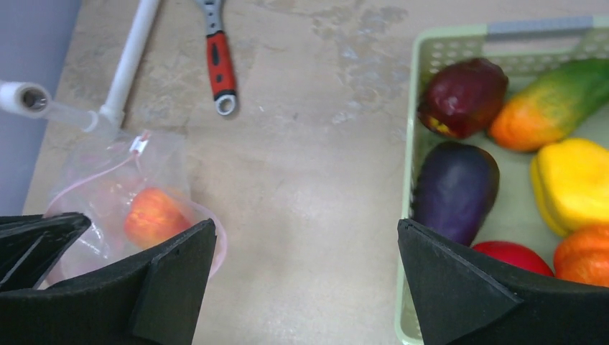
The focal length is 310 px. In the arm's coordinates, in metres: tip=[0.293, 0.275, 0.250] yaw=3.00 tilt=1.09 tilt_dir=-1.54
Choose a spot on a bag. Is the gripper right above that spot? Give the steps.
Bag: at (155, 206)
Where the gripper would land: (370, 246)
Gap right in the picture ≈ -0.232 m
Gap up in the picture ≈ 0.045 m
Picture right, in the arm's axes = (cos(yaw), sin(yaw)) = (cos(3.00), sin(3.00)) = (-0.990, 0.141)
Picture up, in the arm's axes = (-sin(yaw), cos(yaw)) = (-0.141, -0.990)
Move = gap right * picture right + gap up * picture up = -0.232 * (-0.990, 0.141) + 0.045 * (-0.141, -0.990) = (0.223, -0.077) m
New position = tip + move = (0.293, 0.275) + (0.223, -0.077) = (0.516, 0.198) m
Length of the move = sqrt(0.223^2 + (-0.077)^2) = 0.236 m
Lined up (within 0.02 m)? 0.236 >= 0.02, so no
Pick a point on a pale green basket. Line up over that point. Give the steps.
Pale green basket: at (444, 44)
Where the gripper would land: (370, 246)
Gap right in the picture ≈ 0.094 m
Gap up in the picture ≈ 0.191 m
Picture right, in the arm's axes = (cos(yaw), sin(yaw)) = (cos(3.00), sin(3.00)) = (-0.990, 0.141)
Picture up, in the arm's axes = (-sin(yaw), cos(yaw)) = (-0.141, -0.990)
Move = gap right * picture right + gap up * picture up = 0.094 * (-0.990, 0.141) + 0.191 * (-0.141, -0.990) = (-0.120, -0.176) m
New position = tip + move = (0.293, 0.275) + (-0.120, -0.176) = (0.173, 0.099) m
Length of the move = sqrt((-0.120)^2 + (-0.176)^2) = 0.213 m
Lined up already (within 0.02 m)? 0.213 >= 0.02, so no
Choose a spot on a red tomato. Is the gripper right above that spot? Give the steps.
Red tomato: at (508, 251)
Where the gripper would land: (370, 246)
Gap right in the picture ≈ 0.127 m
Gap up in the picture ≈ -0.008 m
Picture right, in the arm's axes = (cos(yaw), sin(yaw)) = (cos(3.00), sin(3.00)) = (-0.990, 0.141)
Picture up, in the arm's axes = (-sin(yaw), cos(yaw)) = (-0.141, -0.990)
Move = gap right * picture right + gap up * picture up = 0.127 * (-0.990, 0.141) + (-0.008) * (-0.141, -0.990) = (-0.125, 0.026) m
New position = tip + move = (0.293, 0.275) + (-0.125, 0.026) = (0.168, 0.301) m
Length of the move = sqrt((-0.125)^2 + 0.026^2) = 0.128 m
Lined up (within 0.02 m)? 0.128 >= 0.02, so no
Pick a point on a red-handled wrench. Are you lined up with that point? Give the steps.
Red-handled wrench: at (222, 80)
Where the gripper would land: (370, 246)
Gap right in the picture ≈ -0.192 m
Gap up in the picture ≈ 0.231 m
Picture right, in the arm's axes = (cos(yaw), sin(yaw)) = (cos(3.00), sin(3.00)) = (-0.990, 0.141)
Picture up, in the arm's axes = (-sin(yaw), cos(yaw)) = (-0.141, -0.990)
Move = gap right * picture right + gap up * picture up = -0.192 * (-0.990, 0.141) + 0.231 * (-0.141, -0.990) = (0.158, -0.256) m
New position = tip + move = (0.293, 0.275) + (0.158, -0.256) = (0.451, 0.019) m
Length of the move = sqrt(0.158^2 + (-0.256)^2) = 0.301 m
Lined up (within 0.02 m)? 0.301 >= 0.02, so no
